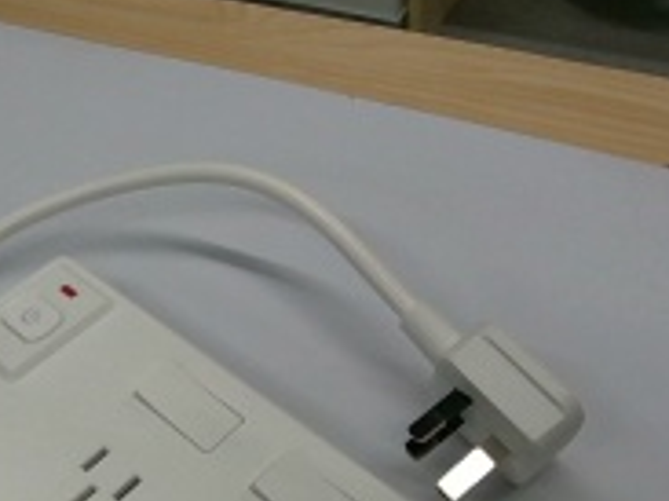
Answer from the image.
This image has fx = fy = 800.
In terms of distance from the camera, does point (564,352) exceed the plug near (495,407)? (yes/no) -> Yes
In terms of distance from the camera, does the small red light near (67,290) exceed point (283,96)? (yes/no) -> No
In terms of distance from the camera, does point (418,12) exceed point (104,400)? (yes/no) -> Yes
In terms of distance from the camera, does point (455,224) exceed point (122,12)? (yes/no) -> No
In this image, is point (473,305) over 8 inches away from the camera? (yes/no) -> Yes
I need the actual distance from the small red light near (67,290) to point (455,224), not the on-screen one. Report lengths in inches. No need to be exact. -> Just about 5 inches.
Between point (122,12) and point (473,305), how far is it? Report lengths in inches. No need to be exact. -> ~12 inches
